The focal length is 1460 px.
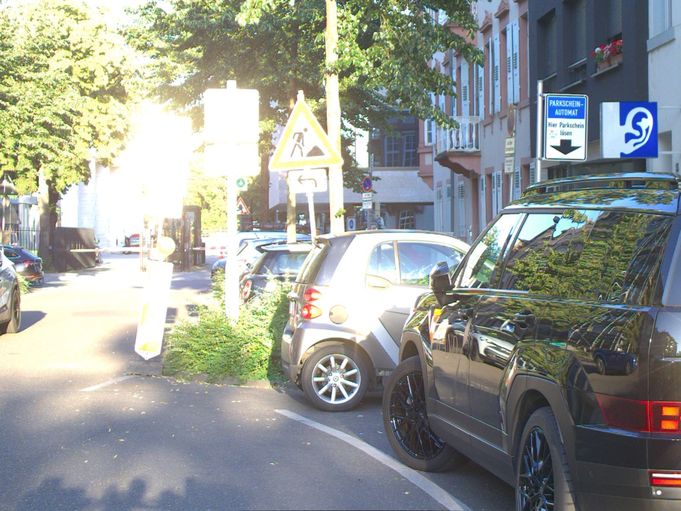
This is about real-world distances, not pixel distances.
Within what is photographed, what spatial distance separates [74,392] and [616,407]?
9.60 m

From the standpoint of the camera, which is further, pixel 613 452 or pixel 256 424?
pixel 256 424

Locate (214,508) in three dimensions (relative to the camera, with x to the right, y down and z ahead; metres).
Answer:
(-0.69, 1.38, 8.03)

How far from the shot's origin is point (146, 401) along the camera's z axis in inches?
530

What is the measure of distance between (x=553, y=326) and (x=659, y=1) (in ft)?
55.9

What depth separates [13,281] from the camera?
22165 mm

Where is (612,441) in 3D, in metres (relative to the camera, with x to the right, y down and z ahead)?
(1.05, 0.71, 5.63)

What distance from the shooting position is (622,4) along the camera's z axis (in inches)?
997

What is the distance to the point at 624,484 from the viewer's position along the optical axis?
5586mm

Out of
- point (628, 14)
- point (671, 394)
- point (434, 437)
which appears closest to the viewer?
point (671, 394)

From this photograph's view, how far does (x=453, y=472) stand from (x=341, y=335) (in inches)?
143

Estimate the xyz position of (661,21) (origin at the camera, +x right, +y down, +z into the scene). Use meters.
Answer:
(4.99, -3.61, 22.63)

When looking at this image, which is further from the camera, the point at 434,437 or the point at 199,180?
the point at 199,180

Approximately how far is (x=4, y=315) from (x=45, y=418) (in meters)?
9.84

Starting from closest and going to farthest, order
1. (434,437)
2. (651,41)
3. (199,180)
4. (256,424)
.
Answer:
1. (434,437)
2. (256,424)
3. (199,180)
4. (651,41)

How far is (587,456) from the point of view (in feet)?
19.8

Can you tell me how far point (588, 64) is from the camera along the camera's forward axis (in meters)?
27.9

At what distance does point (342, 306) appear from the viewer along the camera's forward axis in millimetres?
12402

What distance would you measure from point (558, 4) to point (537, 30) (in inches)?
133

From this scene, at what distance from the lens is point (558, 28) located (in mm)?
30305

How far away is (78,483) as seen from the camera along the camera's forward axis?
8.81 metres

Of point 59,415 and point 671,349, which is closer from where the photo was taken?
point 671,349

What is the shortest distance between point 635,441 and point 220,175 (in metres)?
11.0
